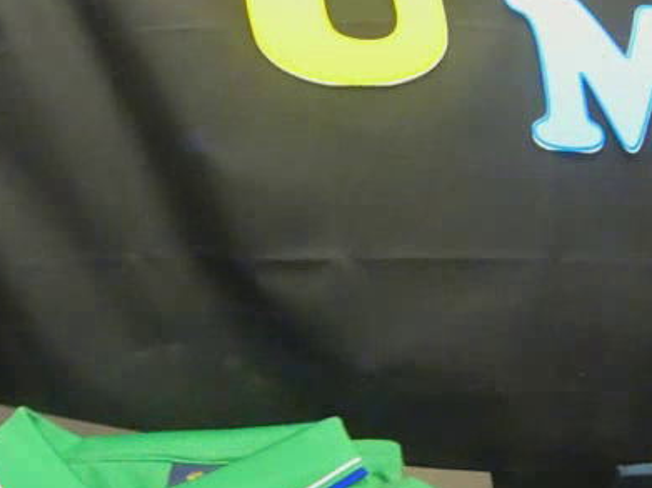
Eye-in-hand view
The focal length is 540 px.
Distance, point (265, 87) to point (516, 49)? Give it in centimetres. 38.6 cm.
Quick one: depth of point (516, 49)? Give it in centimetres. 71.2 cm.
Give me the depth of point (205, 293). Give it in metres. 0.782 m.
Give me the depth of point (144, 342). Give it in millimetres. 785 mm.
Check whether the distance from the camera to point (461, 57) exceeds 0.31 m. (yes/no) Yes.
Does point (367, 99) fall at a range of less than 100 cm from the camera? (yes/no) Yes.
